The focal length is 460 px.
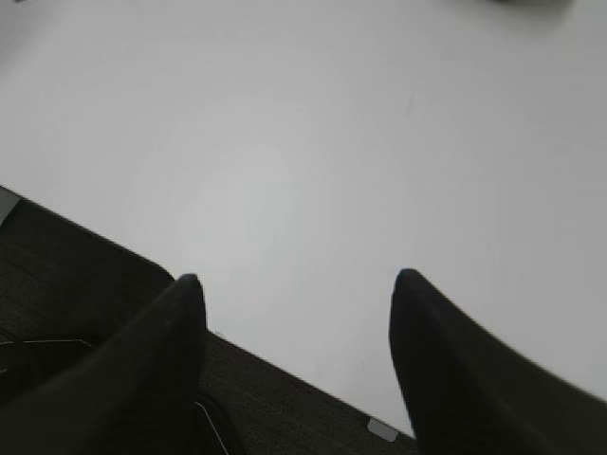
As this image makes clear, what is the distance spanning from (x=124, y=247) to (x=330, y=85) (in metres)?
0.205

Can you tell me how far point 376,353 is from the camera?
308 millimetres

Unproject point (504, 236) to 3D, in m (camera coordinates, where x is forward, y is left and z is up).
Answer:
(0.341, -0.145, -0.019)

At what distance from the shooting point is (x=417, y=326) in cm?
9.9

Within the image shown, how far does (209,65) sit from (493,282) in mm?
280

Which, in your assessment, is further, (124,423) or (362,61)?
(362,61)

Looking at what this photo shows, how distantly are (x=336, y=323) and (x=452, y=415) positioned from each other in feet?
0.775

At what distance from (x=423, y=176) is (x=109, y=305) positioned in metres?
0.804

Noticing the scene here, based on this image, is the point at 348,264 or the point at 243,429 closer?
the point at 348,264

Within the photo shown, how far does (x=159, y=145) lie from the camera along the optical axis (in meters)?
0.360

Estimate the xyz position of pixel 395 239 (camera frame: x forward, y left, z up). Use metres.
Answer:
(0.337, -0.066, -0.021)

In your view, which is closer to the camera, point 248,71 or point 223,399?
point 248,71

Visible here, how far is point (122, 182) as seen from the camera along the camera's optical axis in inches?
13.67

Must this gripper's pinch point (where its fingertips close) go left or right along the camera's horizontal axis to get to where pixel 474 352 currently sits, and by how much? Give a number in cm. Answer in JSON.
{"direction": "right", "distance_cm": 3.0}

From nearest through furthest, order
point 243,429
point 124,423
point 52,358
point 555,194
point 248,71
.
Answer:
point 124,423
point 555,194
point 248,71
point 52,358
point 243,429

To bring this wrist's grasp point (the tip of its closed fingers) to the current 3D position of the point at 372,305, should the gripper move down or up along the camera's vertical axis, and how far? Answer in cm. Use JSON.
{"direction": "down", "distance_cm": 4.0}

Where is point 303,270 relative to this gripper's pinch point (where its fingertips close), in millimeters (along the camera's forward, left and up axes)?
(205, 0, -17)

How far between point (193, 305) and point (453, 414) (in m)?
0.058

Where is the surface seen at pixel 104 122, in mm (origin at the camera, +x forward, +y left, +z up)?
(366, 157, 68)

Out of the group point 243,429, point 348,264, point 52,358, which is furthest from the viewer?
point 243,429

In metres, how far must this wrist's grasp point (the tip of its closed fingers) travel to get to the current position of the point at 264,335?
0.199

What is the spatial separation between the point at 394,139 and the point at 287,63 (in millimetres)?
112

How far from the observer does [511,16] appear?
421 mm

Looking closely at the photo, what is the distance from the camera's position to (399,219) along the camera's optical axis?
1.126ft

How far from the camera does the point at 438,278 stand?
1.075 ft

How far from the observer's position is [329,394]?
0.301 m

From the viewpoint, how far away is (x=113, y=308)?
95.3cm
